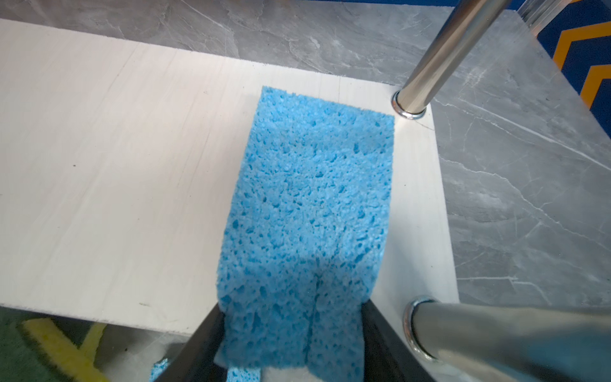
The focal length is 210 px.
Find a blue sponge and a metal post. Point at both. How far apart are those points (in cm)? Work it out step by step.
Blue sponge: pixel (302, 251), depth ~ 9.1 cm
Metal post: pixel (474, 15), depth ~ 12.0 cm
Gap in the image plane ~ 15.1 cm
Depth gap = 12.0 - 9.1 = 2.9 cm
Total distance = sqrt(gap in the image plane**2 + depth gap**2) = sqrt(15.1**2 + 2.9**2) = 15.4 cm
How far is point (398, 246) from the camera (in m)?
0.140
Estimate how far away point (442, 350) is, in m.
0.102
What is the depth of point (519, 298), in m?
0.197
